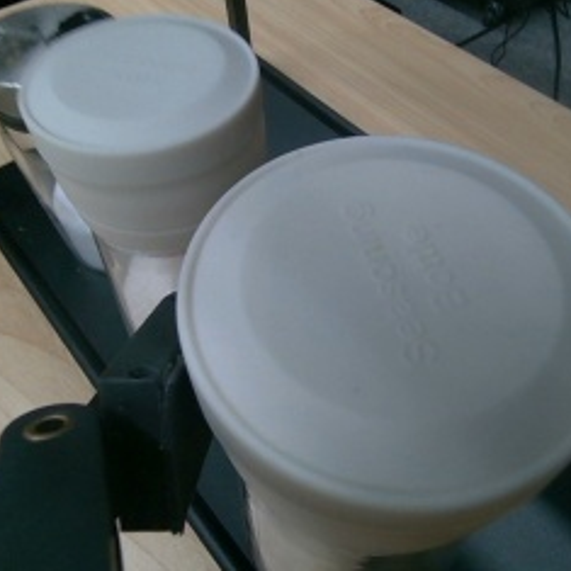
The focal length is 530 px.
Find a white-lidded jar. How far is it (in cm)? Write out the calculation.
Position in the image: (142, 91)
Edges: (69, 198), (262, 99)
Apparent size = sqrt((262 - 69)^2 + (198 - 99)^2) = 217 px
True size: about 5.2 cm
Distance from the camera = focal length * true size / apparent size = 530 * 5.2 / 217 = 12.7 cm
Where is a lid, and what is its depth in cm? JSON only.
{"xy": [428, 411], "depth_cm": 6.0}
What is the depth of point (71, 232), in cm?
23.6
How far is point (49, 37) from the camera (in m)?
0.18
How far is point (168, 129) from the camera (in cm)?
11.3
